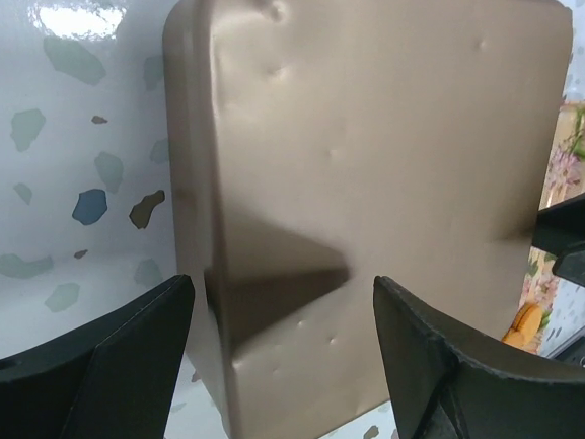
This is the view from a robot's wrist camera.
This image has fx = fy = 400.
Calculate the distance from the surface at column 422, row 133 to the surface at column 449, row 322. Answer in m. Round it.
They're about 0.08 m apart.

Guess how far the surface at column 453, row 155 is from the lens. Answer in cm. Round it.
Somewhere near 16 cm.

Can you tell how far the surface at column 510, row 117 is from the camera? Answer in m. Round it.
Roughly 0.17 m from the viewpoint.

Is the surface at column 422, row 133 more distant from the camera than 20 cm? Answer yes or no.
no

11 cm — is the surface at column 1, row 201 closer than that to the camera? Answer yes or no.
no

